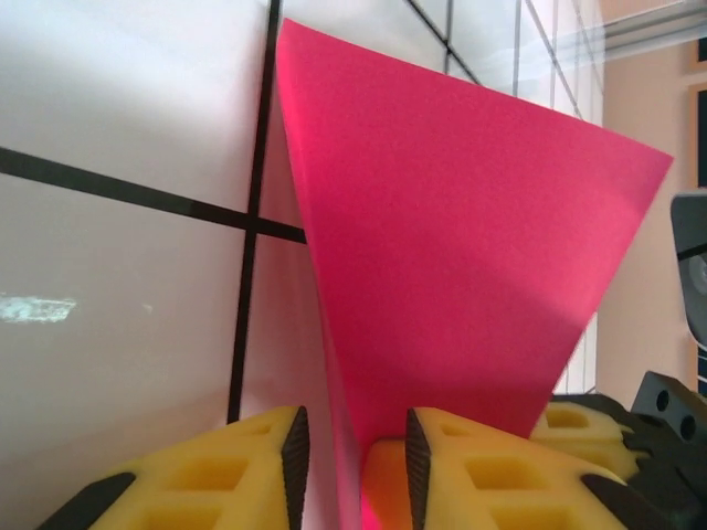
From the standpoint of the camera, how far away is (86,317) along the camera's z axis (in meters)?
0.08

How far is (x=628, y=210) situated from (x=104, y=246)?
113 mm

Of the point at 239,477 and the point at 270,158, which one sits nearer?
the point at 239,477

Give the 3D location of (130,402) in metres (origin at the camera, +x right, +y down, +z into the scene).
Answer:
(-0.042, 0.025, 0.082)

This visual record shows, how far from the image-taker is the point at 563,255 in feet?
0.34

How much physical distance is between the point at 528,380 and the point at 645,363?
23.97 inches

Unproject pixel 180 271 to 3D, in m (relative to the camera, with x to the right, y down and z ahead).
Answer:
(-0.035, 0.001, 0.090)

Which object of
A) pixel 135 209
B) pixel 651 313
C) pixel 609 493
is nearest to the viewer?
pixel 609 493

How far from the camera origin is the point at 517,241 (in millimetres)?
105

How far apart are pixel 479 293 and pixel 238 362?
0.06 meters

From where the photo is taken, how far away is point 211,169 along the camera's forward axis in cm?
9.6

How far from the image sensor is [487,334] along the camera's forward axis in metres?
0.11

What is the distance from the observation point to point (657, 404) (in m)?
0.14

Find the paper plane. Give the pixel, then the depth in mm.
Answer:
(464,244), 107 mm

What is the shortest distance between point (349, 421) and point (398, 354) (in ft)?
0.08

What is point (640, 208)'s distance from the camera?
10.2 cm

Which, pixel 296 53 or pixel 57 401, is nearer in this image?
pixel 57 401

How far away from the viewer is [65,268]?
7.3cm
